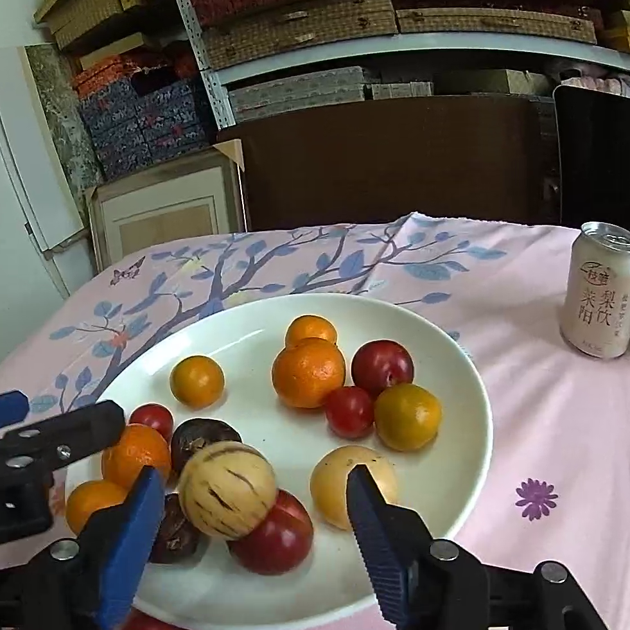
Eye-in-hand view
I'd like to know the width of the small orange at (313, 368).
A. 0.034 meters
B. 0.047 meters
B
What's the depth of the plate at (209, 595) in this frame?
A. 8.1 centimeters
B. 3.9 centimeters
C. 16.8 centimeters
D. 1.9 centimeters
C
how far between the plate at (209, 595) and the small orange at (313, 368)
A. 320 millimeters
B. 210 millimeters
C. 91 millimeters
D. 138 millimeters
D
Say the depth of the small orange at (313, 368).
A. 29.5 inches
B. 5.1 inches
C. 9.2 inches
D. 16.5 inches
C
